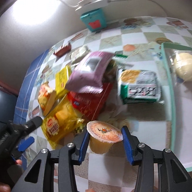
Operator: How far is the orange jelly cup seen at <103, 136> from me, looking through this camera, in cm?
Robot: It's roughly 8.8 centimeters from the lens.
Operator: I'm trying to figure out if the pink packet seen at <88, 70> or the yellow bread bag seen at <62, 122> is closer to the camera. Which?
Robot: Closer: the pink packet
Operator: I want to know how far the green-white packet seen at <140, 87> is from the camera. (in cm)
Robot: It's 12.0 centimeters away.
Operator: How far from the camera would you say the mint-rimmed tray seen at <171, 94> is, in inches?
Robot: 3.8 inches.
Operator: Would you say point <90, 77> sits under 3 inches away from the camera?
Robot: no
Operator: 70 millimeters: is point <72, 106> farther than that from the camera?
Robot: yes
